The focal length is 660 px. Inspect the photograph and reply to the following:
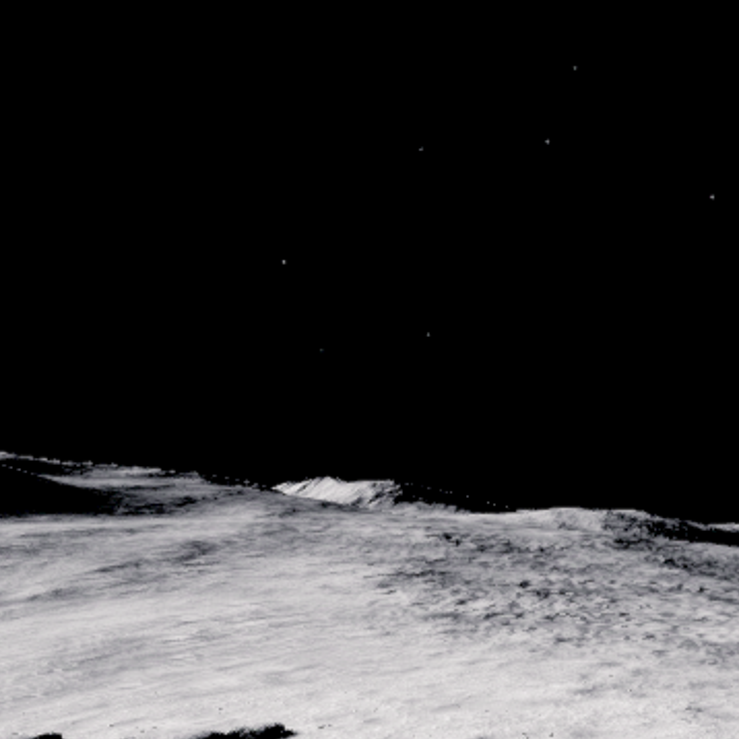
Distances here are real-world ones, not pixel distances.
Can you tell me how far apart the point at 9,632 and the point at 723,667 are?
79.1ft

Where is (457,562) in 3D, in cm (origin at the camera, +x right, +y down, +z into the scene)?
(684, 1636, 5397)

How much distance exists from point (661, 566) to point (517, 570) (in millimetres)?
18937

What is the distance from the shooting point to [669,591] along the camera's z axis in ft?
149

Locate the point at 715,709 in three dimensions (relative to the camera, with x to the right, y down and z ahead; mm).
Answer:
(4387, 4504, 8824)

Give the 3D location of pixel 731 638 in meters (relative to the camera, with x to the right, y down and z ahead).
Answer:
(9.96, 7.85, 19.58)

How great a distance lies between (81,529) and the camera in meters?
65.4

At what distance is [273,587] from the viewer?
3612 cm

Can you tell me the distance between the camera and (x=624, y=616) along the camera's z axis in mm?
27902

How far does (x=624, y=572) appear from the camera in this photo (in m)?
55.7

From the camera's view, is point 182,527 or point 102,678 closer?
point 102,678

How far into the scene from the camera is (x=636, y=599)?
38013 millimetres

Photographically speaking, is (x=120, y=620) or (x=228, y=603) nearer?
(x=120, y=620)

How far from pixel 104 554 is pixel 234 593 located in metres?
21.0

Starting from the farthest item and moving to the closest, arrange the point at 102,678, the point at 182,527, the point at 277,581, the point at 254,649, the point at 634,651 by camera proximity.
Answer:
the point at 182,527
the point at 277,581
the point at 254,649
the point at 634,651
the point at 102,678

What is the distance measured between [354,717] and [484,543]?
63950mm

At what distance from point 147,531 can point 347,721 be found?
6276cm

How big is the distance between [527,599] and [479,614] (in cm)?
826

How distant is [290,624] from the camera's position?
23621 mm

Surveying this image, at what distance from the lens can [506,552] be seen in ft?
212

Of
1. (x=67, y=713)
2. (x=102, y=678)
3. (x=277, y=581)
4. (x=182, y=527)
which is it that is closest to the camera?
(x=67, y=713)

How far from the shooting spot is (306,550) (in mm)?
56297

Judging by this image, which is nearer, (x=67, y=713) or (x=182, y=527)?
(x=67, y=713)
